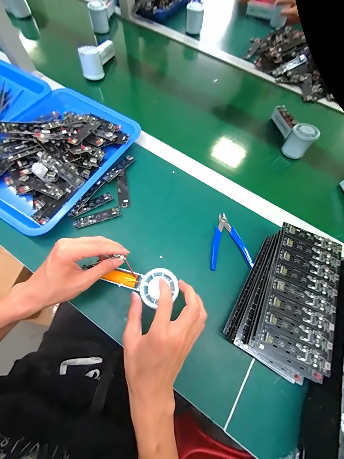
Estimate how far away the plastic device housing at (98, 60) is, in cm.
53.9
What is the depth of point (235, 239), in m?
0.363
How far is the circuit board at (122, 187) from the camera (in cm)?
40.1
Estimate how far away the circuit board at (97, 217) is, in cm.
37.2
